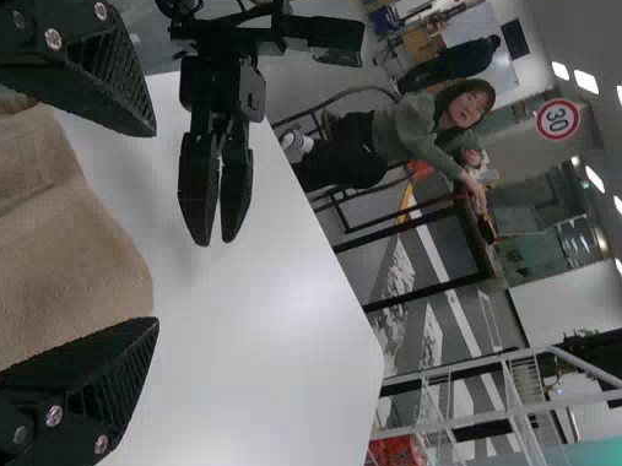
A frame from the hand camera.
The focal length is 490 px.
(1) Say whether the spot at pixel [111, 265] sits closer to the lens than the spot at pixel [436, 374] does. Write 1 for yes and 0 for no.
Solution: 1
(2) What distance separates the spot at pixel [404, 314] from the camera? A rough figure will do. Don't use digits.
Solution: three hundred ninety-two centimetres
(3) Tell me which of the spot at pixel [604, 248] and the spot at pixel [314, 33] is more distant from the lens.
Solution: the spot at pixel [604, 248]
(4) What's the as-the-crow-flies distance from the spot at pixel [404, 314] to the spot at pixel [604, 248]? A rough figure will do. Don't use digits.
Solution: five hundred twenty-three centimetres
